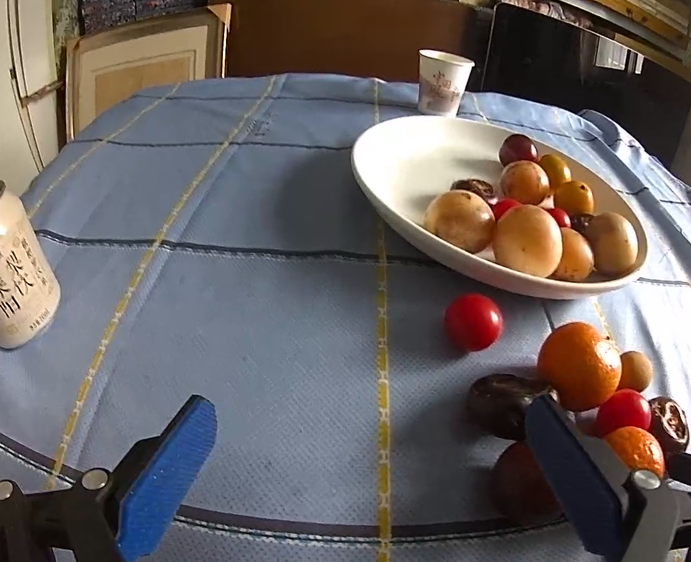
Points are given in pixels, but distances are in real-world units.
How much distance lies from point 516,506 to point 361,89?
552 mm

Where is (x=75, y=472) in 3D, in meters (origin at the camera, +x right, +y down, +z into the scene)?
(-0.132, 0.089, 0.132)

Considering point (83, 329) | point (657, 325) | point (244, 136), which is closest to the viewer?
point (83, 329)

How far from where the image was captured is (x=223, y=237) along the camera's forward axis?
0.257 metres

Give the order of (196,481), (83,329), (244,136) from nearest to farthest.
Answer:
(196,481) → (83,329) → (244,136)

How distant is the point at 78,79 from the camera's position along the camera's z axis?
3.288 feet

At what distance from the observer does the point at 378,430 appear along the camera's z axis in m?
0.165

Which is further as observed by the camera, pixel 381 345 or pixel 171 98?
pixel 171 98

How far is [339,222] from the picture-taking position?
27.6cm

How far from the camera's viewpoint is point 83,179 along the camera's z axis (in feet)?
0.999

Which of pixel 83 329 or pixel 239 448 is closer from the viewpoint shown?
pixel 239 448

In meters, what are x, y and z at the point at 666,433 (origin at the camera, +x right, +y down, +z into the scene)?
(0.172, 0.082, 0.138)

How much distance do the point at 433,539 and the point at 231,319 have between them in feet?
0.502

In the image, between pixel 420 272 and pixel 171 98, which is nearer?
pixel 420 272

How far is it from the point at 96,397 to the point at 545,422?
0.203 m

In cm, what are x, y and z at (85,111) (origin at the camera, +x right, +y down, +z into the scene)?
(-97.6, -63.2, 106.8)

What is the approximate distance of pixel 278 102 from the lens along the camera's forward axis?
47.2cm

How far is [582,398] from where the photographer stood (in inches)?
5.94

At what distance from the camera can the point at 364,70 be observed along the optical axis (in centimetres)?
115.5

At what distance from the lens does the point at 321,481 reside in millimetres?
146

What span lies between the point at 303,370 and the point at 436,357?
0.229ft

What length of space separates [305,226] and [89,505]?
0.765 ft

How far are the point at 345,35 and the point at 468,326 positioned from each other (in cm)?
122.9
